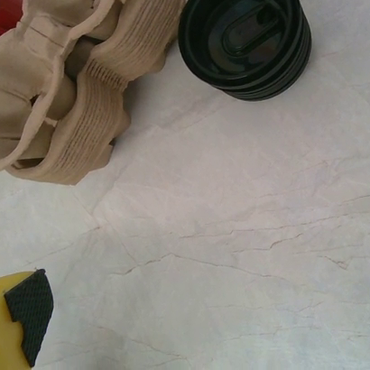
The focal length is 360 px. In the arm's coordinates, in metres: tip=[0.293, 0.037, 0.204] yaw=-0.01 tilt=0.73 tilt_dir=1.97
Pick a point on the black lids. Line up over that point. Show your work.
Black lids: pixel (245, 29)
Where the gripper would land: (308, 247)
Error right in the picture ≈ -0.030 m
Error up in the picture ≈ 0.158 m
Picture right, in the arm's axes = (cos(yaw), sin(yaw)) = (cos(-0.01), sin(-0.01)) = (1.000, -0.010)
Picture up, in the arm's axes = (-sin(yaw), cos(yaw)) = (0.010, 1.000)
Move = error right · picture right + error up · picture up = -0.030 · (1.000, -0.010) + 0.158 · (0.010, 1.000) = (-0.028, 0.158) m
Goal = tip + move = (0.293, 0.037) + (-0.028, 0.158) = (0.265, 0.195) m
Length of the move = √((-0.028)² + 0.158²) = 0.160 m
Lined up before the move (within 0.02 m)? 0.160 ≥ 0.02, so no
